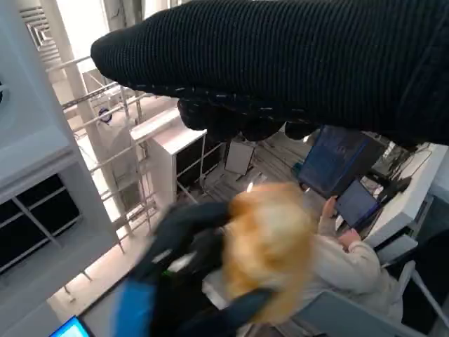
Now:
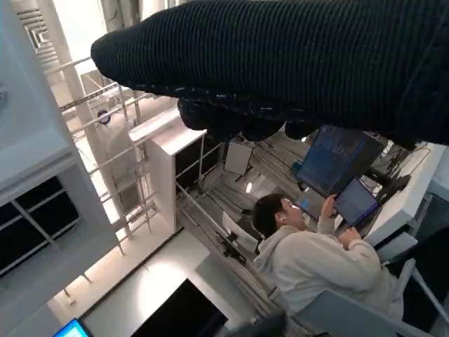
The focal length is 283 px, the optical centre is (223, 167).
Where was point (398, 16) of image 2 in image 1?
on the gripper
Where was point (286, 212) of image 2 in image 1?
moved
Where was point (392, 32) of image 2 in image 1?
on the gripper
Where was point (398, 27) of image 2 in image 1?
on the gripper
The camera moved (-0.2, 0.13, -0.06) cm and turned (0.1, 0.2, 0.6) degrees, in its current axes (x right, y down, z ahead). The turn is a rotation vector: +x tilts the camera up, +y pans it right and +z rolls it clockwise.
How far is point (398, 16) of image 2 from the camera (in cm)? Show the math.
Same point in image 1: it moves with the camera, so can't triangulate
Depth by eye ≈ 5.0 cm
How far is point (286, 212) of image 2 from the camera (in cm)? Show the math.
Same point in image 1: it moved, so can't triangulate
Depth by eye ≈ 126.4 cm
